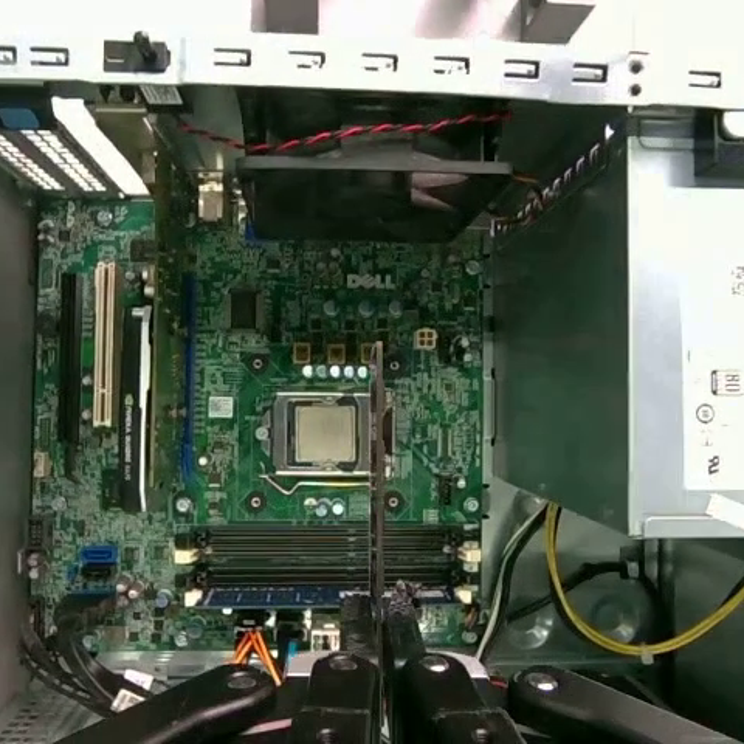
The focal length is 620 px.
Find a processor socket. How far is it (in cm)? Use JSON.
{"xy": [321, 430], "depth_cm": 33.2}
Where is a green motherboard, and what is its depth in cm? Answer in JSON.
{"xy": [208, 355], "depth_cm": 33.5}
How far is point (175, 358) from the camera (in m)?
0.297
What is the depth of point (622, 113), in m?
0.203
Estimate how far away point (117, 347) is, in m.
0.320
